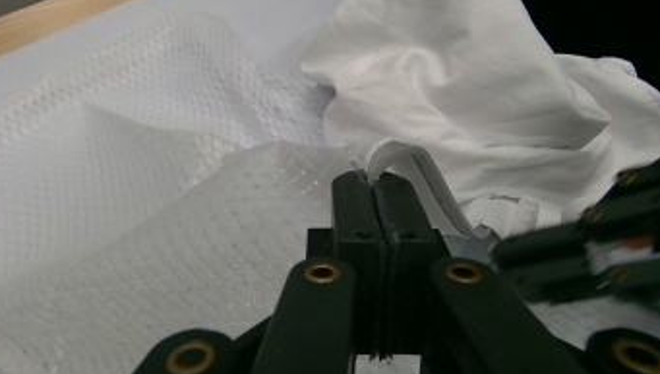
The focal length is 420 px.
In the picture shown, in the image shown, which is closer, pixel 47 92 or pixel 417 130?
pixel 417 130

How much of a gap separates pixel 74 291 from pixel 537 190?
0.790ft

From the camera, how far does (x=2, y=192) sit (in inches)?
9.41

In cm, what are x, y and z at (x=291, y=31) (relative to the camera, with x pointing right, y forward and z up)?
(-3.4, 36.4, 13.5)

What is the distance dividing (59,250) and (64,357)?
0.059 meters

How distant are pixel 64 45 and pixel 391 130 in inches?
10.85

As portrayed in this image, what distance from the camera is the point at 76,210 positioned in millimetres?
237

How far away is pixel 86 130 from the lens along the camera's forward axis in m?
0.272

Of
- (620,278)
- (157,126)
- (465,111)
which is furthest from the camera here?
(157,126)

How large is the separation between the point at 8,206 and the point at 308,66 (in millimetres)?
192

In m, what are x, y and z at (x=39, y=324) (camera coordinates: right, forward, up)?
(-0.138, 0.197, -0.065)

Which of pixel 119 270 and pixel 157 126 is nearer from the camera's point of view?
pixel 119 270

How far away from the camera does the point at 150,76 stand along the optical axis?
30.5 cm

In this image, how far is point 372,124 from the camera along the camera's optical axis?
231 millimetres

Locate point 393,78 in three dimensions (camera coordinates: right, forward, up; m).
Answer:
(0.036, 0.235, 0.061)

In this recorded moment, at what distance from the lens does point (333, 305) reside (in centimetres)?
6.4

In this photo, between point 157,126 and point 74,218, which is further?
point 157,126

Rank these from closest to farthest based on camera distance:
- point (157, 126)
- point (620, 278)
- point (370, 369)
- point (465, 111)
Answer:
1. point (620, 278)
2. point (370, 369)
3. point (465, 111)
4. point (157, 126)

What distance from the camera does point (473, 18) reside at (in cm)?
22.3

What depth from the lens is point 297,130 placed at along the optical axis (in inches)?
10.84

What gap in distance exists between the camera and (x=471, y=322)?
0.193 ft

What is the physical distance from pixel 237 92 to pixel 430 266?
0.798ft

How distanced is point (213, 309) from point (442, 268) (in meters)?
0.159
